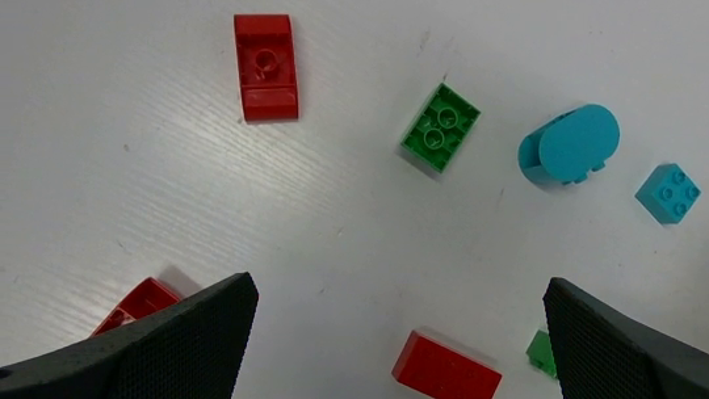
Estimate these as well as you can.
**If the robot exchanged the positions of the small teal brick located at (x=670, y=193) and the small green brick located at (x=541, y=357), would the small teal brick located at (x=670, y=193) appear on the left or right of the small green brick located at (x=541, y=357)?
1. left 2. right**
1

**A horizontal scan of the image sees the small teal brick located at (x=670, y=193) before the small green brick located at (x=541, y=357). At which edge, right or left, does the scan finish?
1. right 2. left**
2

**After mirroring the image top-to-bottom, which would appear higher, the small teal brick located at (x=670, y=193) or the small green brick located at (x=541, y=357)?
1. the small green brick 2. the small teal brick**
1

